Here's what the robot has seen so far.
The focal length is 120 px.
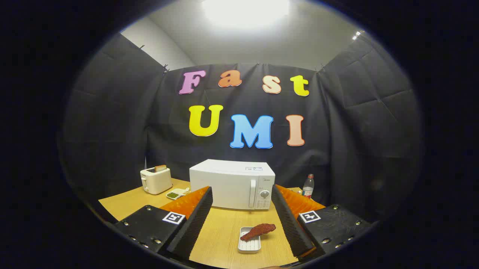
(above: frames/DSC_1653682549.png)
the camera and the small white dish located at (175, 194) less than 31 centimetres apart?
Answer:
nope
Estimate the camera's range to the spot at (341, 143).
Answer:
72.7 centimetres
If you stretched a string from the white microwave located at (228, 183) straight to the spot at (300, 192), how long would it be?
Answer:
53.6 centimetres
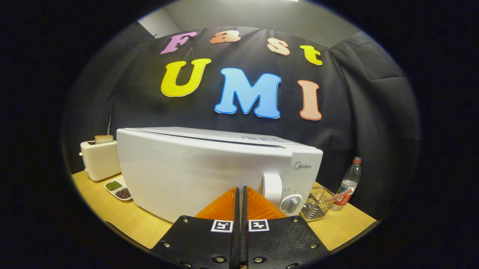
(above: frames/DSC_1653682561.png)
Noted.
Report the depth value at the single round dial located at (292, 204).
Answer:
16.0 centimetres
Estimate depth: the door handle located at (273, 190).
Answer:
12.7 centimetres
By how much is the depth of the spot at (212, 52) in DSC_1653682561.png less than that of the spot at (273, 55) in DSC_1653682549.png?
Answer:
120.8 centimetres
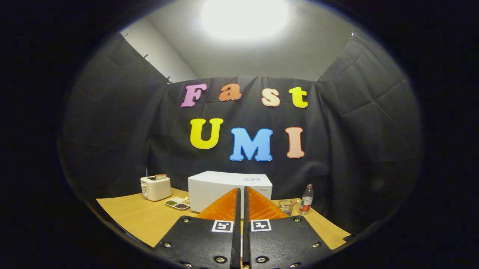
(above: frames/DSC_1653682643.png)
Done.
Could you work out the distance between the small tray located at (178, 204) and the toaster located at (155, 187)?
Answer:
18.2 centimetres
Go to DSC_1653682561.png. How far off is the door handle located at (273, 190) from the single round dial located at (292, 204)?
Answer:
7.6 centimetres
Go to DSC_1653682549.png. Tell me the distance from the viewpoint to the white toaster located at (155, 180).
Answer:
55.5 centimetres
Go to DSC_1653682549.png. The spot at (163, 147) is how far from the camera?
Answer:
95.3 centimetres
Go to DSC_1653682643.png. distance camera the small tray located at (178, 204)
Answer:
57.5 centimetres
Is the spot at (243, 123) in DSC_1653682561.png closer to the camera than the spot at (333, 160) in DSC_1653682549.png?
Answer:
yep
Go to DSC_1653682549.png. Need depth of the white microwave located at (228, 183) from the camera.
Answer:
51.0 centimetres
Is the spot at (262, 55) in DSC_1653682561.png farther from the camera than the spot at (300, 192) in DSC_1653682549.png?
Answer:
nope
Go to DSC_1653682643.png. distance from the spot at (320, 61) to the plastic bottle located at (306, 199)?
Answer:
271.6 centimetres
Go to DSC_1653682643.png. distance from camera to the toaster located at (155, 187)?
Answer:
55.1 centimetres
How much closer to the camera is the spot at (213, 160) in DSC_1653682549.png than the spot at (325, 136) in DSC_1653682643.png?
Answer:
14.1 centimetres
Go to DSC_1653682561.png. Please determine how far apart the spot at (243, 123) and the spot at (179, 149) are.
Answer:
48.2 centimetres
